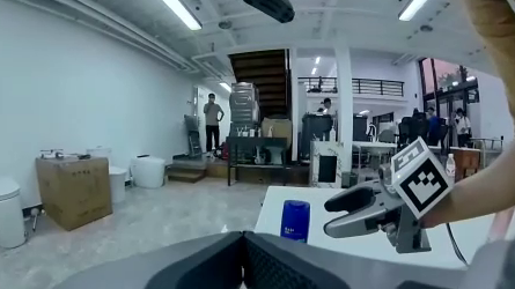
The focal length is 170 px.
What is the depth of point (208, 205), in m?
2.125
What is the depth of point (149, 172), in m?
2.609
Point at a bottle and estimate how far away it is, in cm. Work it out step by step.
Pixel: (294, 220)
Edges: (281, 219), (310, 222)
Apparent span = √((310 − 281)² + (222 − 219)²) = 29 px
True span ≈ 5.4 cm
Distance = focal length × true span / apparent span = 170 × 5.4 / 29 = 31.7 cm
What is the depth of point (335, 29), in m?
2.599
